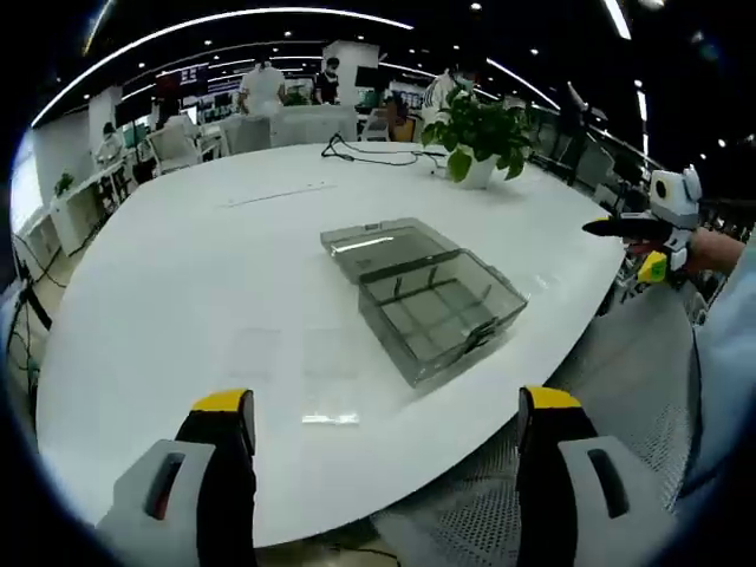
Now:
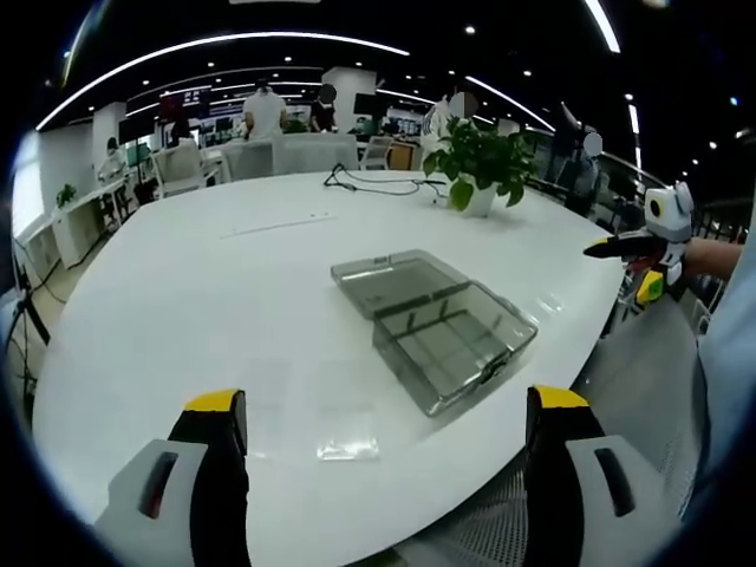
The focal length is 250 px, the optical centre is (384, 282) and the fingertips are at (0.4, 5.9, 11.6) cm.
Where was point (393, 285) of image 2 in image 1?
[383, 251]
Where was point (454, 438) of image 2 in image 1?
[437, 409]
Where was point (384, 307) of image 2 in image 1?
[371, 272]
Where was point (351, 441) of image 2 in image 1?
[335, 410]
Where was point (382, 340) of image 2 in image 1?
[367, 306]
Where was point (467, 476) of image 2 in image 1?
[449, 449]
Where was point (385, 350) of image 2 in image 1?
[370, 316]
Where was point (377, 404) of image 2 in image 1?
[361, 372]
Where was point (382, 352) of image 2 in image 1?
[367, 318]
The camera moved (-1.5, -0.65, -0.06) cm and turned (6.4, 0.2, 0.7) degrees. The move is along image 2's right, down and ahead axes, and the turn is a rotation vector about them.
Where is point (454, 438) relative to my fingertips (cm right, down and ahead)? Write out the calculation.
In image 1: (437, 409)
Lens distortion: too large to triangulate
Depth ~ 18.6 cm
Right of the camera ~ 6.3 cm
Down from the camera ~ 14.1 cm
From the fingertips = (right, down, depth) - fingertips = (6.3, 14.1, 18.6) - (0.4, 5.9, 11.6) = (5.9, 8.2, 7.0) cm
Between the fingers? no
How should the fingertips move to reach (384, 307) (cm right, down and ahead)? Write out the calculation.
In image 1: (371, 272)
Lens distortion: small
Corrected for the turn = (371, 272) rotated by (-6.4, -0.2, -0.7) degrees = (370, 300)
Shift in x = 370 - 384 = -14 px
Pixels from centre = 370 - 384 = -14 px
Depth = (focal length * move right - pixels from centre * move ahead) / shift = (250 * (-1.5) - (-14) * (-0.06)) / (-14) = (-375 - 0.84) / (-14) = -375.84 / (-14) = 26.8 cm
Right of the camera = (x - centre x) * depth / focal length = (384 - 384) * 26.8 / 250 = 0.0 cm
Down from the camera = (y - centre y) * depth / focal length = (307 - 282) * 26.8 / 250 = 2.7 cm
From the fingertips = (right, down, depth) - fingertips = (0.0, 2.7, 26.8) - (0.4, 5.9, 11.6) = (-0.4, -3.2, 15.2) cm
Between the fingers? no
